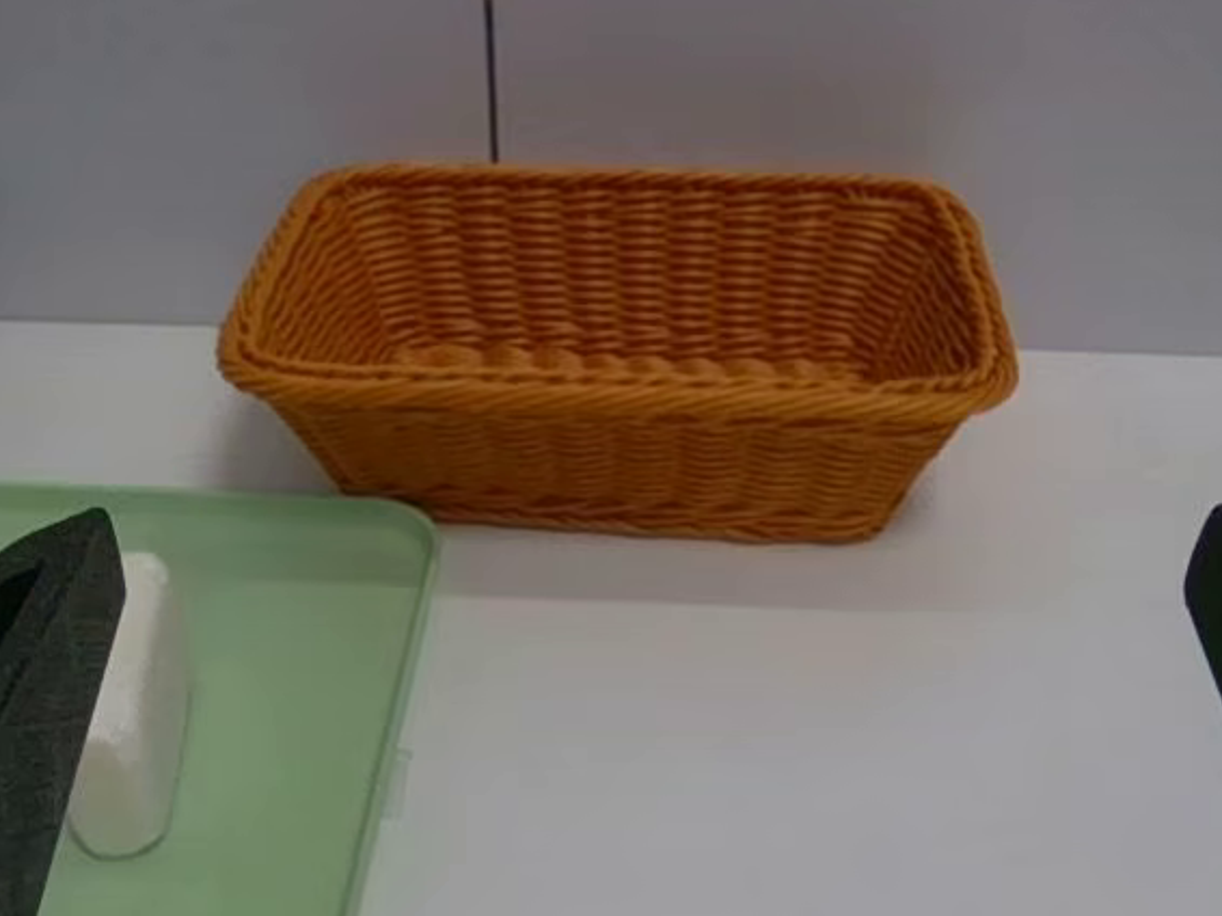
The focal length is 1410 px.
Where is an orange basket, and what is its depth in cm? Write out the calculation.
Location: (476, 396)
Opposite edges: (221, 338), (1015, 365)
Apparent size = √((1015 − 221)² + (365 − 338)²) = 794 px
Physical size ≈ 28.9 cm
Distance = focal length × physical size / apparent size = 1410 × 28.9 / 794 = 51.3 cm
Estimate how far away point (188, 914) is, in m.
0.426
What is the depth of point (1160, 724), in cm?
47.9
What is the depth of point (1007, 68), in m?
0.592
